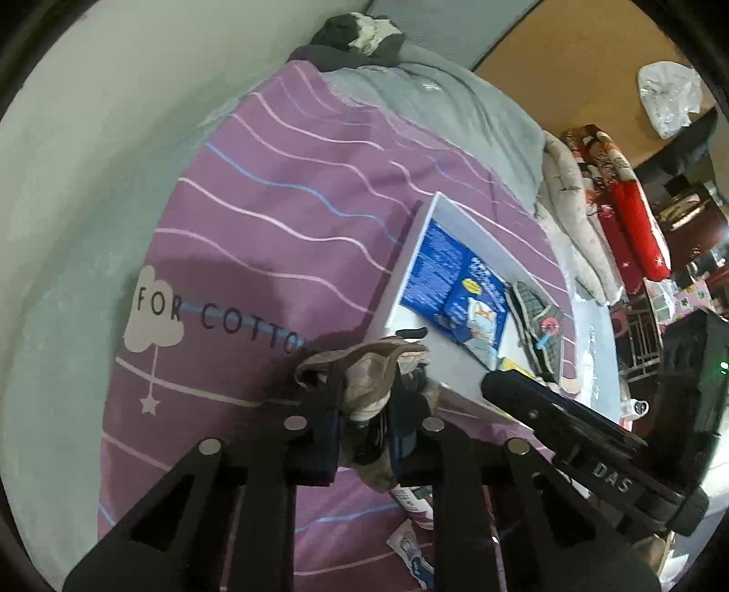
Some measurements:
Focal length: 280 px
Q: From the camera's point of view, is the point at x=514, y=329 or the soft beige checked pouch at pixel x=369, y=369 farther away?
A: the point at x=514, y=329
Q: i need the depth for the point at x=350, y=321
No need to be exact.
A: approximately 209 millimeters
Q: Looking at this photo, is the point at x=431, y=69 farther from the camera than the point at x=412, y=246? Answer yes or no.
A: yes
